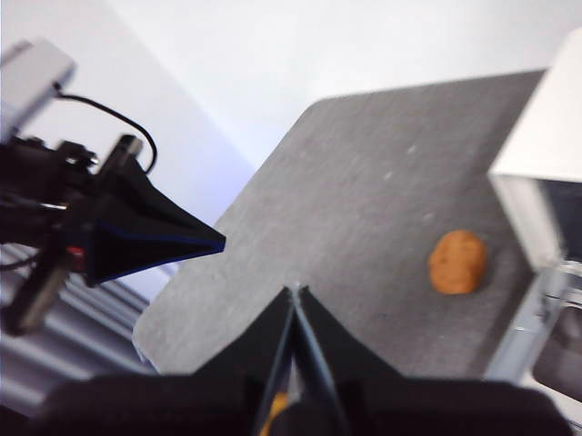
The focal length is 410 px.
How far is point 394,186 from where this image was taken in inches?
28.66

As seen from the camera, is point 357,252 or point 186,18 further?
point 186,18

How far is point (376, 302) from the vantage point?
0.590 metres

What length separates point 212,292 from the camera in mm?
827

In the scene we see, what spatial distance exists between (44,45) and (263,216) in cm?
65.2

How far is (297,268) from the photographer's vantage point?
2.398ft

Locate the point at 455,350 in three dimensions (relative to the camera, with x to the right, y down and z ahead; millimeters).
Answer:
(184, 157, 484)

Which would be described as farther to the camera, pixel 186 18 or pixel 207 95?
pixel 207 95

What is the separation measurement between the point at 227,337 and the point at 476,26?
702 millimetres

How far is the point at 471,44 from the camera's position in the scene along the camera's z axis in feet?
2.504

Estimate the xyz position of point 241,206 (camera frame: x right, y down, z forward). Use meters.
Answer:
(-0.137, -0.024, 0.988)

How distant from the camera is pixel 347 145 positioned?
0.902m

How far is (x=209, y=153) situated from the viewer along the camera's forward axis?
1537 millimetres

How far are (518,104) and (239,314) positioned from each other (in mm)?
599

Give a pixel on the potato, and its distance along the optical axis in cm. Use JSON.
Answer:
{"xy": [456, 262], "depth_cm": 50.3}

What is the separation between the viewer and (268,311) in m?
0.108

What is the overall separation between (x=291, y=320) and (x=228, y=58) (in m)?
1.268

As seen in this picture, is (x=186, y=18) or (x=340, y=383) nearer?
(x=340, y=383)
